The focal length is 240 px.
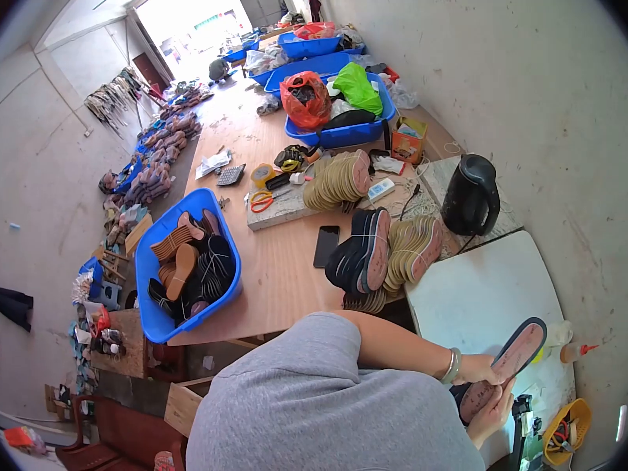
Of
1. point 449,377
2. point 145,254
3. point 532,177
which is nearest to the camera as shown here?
point 449,377

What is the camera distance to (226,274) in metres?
0.737

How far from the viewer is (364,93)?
1014 millimetres

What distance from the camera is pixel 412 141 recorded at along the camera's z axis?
33.55 inches

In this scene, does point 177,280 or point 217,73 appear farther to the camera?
point 217,73

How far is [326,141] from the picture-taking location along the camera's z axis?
3.176 feet

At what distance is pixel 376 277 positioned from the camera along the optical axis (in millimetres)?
638

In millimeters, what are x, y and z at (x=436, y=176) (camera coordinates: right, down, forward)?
(473, -230, 832)

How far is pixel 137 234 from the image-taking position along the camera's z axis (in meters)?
1.415

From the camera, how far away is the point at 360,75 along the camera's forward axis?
103.4 cm

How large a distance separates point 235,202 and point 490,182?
104.0 centimetres

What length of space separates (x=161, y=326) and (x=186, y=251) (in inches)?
12.60

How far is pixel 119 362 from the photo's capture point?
1.087 m

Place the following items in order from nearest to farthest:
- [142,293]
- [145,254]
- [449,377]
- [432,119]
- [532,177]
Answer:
[449,377] < [532,177] < [142,293] < [145,254] < [432,119]

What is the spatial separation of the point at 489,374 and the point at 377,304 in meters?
0.409

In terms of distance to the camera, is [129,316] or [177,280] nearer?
[177,280]

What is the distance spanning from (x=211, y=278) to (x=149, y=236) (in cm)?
49.4

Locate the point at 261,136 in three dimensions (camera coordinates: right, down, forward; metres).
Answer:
(-0.313, -0.592, 1.341)

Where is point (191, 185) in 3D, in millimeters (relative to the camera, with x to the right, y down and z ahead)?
(-733, -302, 1299)

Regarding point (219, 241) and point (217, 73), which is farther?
point (217, 73)

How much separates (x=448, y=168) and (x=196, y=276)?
1087 millimetres

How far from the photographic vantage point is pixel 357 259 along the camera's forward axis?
64.0 centimetres

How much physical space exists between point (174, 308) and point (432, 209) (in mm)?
1054
